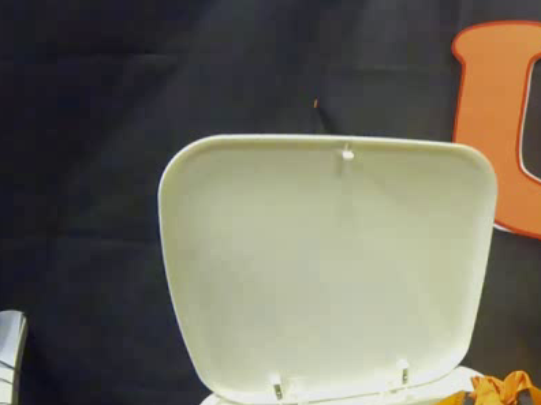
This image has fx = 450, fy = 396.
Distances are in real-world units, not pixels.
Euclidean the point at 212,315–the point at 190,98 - 47.8 cm.
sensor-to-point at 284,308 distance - 30.6 cm.
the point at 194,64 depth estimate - 67.2 cm.
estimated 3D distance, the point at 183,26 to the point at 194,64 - 8.6 cm.
